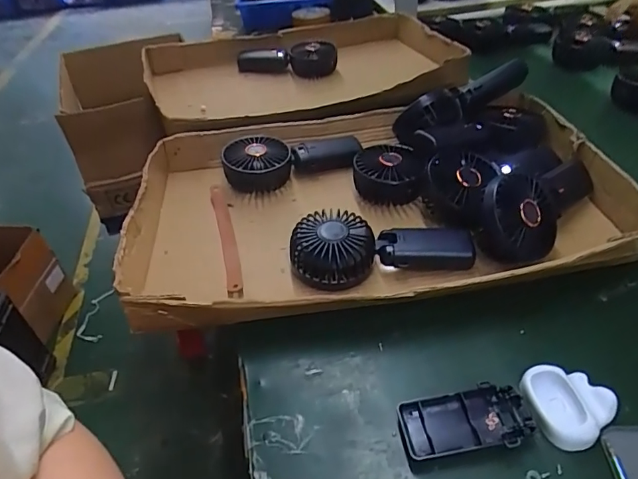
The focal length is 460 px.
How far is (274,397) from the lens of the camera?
1.258 feet

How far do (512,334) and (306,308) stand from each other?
18.5 centimetres

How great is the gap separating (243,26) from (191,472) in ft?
3.62

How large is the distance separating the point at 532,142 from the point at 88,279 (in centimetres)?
143.0

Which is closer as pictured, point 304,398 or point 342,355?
point 304,398

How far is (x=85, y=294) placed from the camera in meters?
1.53

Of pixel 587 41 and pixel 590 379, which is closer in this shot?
pixel 590 379

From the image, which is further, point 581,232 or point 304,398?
point 581,232

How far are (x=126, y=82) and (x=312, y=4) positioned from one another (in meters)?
0.47

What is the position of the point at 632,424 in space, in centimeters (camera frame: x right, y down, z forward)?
(23.2, 13.7, 34.2)

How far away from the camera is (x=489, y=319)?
0.42 m

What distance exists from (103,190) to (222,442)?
65.7 cm

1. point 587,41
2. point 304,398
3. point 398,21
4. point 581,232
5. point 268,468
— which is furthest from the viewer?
point 398,21

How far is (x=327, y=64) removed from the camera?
87.4 cm

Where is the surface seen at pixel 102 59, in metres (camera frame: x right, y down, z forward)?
(-0.461, -0.383, 0.980)

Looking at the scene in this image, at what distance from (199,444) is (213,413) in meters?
0.07

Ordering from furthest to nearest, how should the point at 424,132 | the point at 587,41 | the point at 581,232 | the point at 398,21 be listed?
the point at 398,21, the point at 587,41, the point at 424,132, the point at 581,232

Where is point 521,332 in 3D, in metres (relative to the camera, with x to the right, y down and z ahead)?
(0.180, 0.083, 0.410)

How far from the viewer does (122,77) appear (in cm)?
100.9

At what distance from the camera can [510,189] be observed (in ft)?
1.41

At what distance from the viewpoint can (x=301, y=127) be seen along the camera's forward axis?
646mm

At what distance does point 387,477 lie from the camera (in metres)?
0.33

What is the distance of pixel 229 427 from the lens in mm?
1130
